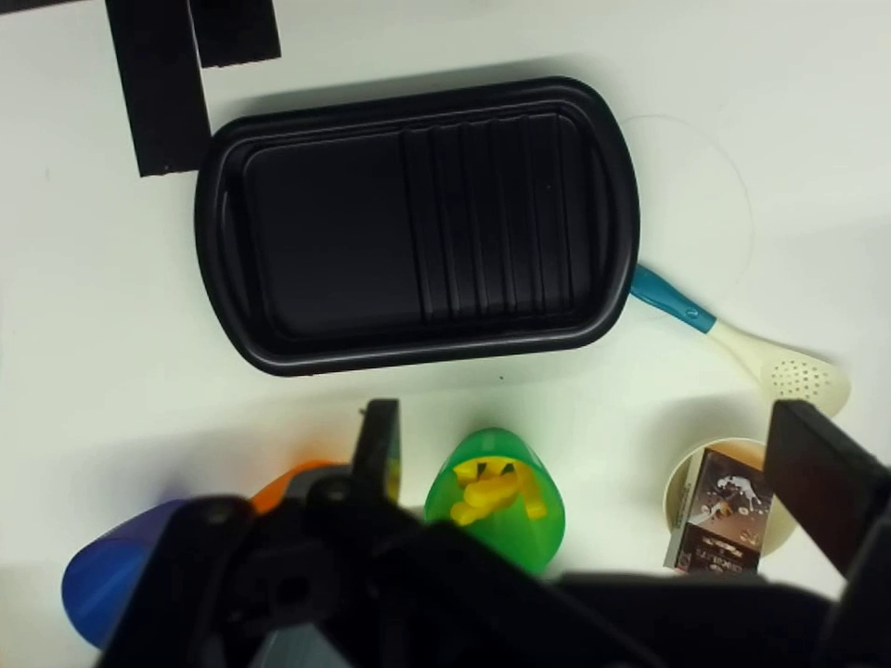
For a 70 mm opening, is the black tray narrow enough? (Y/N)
N

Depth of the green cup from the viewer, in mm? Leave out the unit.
406

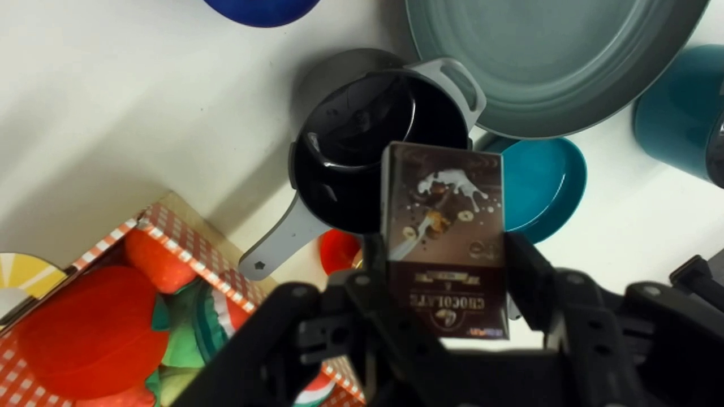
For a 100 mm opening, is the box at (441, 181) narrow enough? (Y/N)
Y

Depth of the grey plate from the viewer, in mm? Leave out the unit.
350

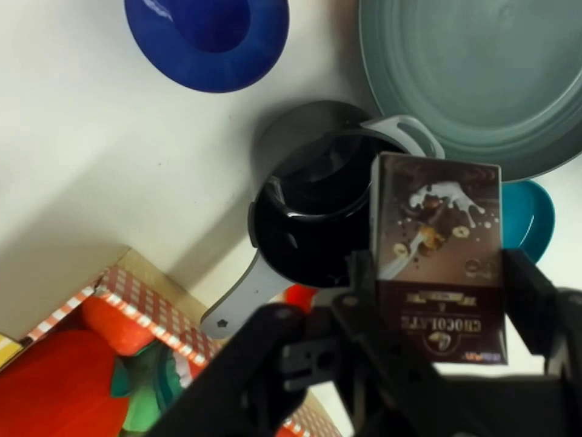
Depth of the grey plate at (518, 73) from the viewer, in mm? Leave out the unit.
364

